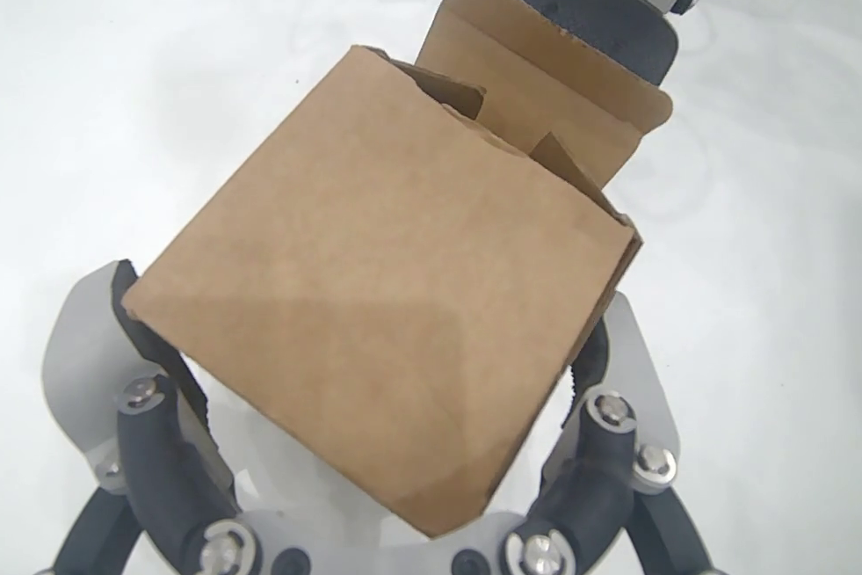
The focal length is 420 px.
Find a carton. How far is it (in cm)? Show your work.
Position in the image: (387, 294)
Edges: (285, 118), (582, 343)
Size in the image = √((582 - 285)² + (343 - 118)²) = 373 px
Real size ≈ 8.6 cm
Depth = focal length × real size / size in the image = 420 × 8.6 / 373 = 9.7 cm
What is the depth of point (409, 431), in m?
0.083
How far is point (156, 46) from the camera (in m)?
0.197
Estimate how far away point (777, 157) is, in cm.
23.2
